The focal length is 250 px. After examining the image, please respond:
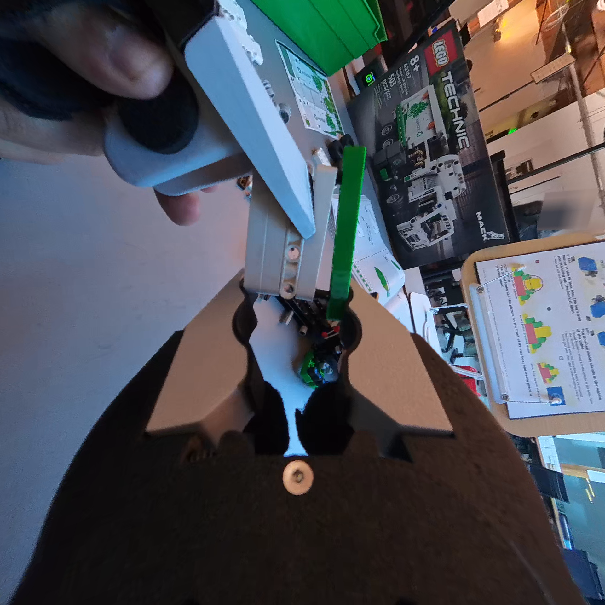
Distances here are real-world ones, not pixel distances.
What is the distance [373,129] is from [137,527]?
60.7 centimetres

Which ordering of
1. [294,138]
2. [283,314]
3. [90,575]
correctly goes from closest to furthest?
[90,575]
[283,314]
[294,138]

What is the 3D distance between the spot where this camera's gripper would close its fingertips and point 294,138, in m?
0.269

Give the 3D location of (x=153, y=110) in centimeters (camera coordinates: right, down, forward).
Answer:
(-4.8, -6.2, 8.2)

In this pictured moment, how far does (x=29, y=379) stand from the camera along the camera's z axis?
0.117 m

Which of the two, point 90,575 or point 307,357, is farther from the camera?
point 307,357

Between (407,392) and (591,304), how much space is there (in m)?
0.602

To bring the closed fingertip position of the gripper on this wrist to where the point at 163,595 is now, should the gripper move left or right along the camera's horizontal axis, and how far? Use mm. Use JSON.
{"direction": "left", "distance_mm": 19}

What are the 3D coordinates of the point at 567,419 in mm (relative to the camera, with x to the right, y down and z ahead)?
(452, 200, 433)

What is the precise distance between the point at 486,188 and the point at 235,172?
1.632ft

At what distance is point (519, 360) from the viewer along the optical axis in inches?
17.74

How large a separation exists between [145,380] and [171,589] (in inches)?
1.96

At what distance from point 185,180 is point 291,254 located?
58 millimetres

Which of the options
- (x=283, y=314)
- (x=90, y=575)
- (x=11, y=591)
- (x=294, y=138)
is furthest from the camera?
(x=294, y=138)

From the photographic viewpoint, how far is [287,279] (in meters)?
0.109

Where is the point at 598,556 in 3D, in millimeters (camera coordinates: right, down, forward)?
(4768, 4097, 4093)

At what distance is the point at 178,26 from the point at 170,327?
0.146 metres

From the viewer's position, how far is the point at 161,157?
88 mm

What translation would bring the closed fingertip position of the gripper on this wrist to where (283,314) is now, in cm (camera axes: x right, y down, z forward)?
(-1.8, 2.7, 10.2)

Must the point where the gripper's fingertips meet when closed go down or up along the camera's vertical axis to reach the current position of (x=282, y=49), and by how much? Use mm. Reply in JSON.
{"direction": "up", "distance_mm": 337}

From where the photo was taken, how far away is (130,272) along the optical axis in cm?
15.7

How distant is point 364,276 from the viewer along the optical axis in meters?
0.384

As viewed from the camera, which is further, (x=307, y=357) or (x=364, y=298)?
(x=307, y=357)

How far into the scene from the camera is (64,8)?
64 mm

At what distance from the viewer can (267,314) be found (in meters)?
0.237

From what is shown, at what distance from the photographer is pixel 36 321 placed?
12.2cm

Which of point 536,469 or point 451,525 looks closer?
point 451,525
